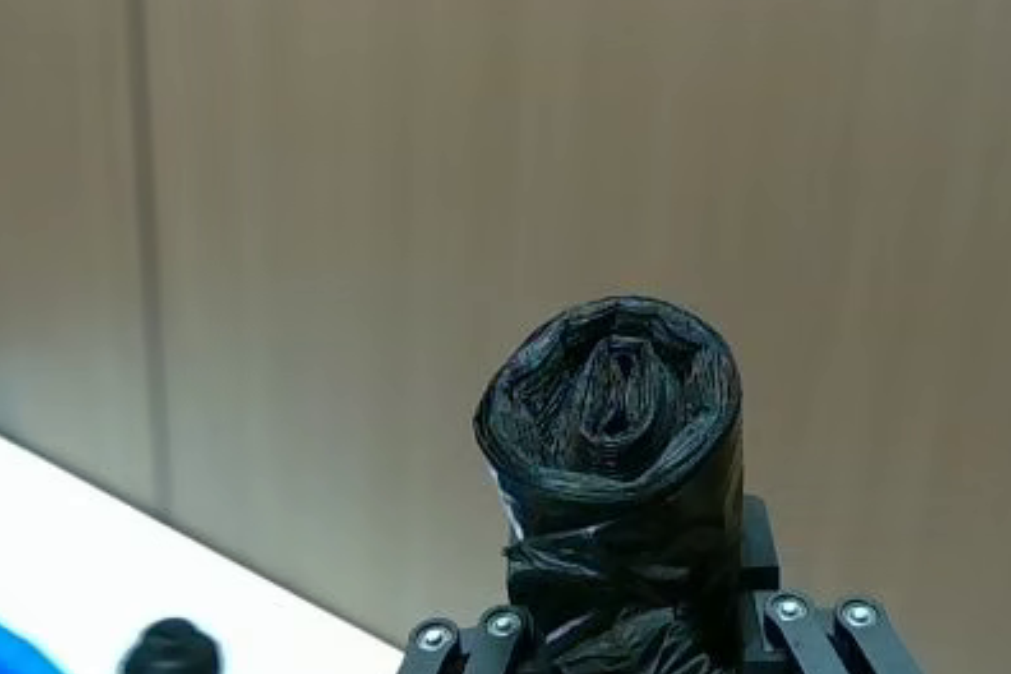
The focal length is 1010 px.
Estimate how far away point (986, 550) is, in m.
0.407
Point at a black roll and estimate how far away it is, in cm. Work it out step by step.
Position in the image: (606, 425)
Opposite edges: (512, 524), (739, 515)
Size in pixels = sqrt((739 - 512)^2 + (524 - 515)^2) = 227 px
True size: about 3.1 cm
Distance from the camera = focal length * true size / size in pixels = 1010 * 3.1 / 227 = 13.8 cm
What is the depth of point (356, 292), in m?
0.556
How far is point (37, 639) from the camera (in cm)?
58.4
